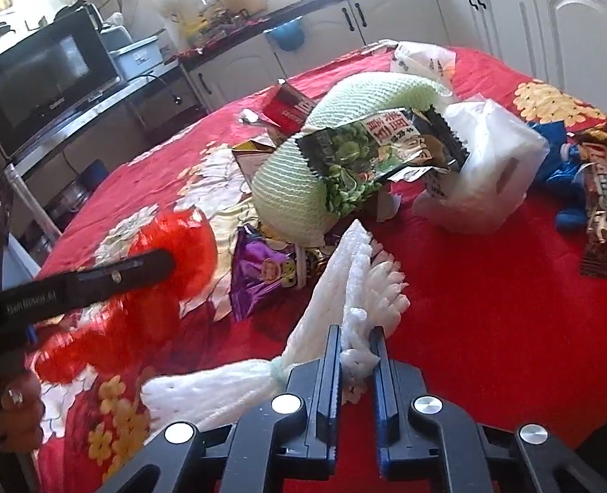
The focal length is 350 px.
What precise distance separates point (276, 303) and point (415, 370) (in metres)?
0.115

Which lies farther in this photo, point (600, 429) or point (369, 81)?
point (369, 81)

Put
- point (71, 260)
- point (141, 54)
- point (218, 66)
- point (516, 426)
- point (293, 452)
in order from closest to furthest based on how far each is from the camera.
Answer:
point (293, 452) → point (516, 426) → point (71, 260) → point (141, 54) → point (218, 66)

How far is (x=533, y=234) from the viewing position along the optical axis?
0.150m

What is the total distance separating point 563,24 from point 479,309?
90.1 centimetres

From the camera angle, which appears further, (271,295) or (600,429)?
(271,295)

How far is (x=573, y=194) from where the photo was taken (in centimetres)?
13.8

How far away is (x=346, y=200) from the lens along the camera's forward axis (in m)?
0.153

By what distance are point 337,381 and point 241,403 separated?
0.180 ft

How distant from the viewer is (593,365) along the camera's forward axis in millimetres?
96

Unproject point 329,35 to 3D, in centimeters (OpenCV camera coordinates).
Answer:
(8.7, -99.1, 140.3)

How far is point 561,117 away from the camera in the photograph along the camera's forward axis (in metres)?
0.192

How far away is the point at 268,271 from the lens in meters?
0.190

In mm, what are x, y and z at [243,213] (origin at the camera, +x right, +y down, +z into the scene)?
(-51, -29, 293)

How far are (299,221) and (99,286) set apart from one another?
11.1 centimetres

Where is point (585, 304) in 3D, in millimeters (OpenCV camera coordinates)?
(122, 25, 112)

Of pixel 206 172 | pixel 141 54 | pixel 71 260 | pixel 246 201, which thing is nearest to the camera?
pixel 246 201

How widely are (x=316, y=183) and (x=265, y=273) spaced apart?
0.057 metres

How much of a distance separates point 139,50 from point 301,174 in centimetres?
152.4

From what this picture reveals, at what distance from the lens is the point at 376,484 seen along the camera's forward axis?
0.364ft

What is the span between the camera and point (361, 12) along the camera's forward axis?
132.9 cm

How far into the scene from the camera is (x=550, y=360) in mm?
108

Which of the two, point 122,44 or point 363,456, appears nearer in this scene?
point 363,456
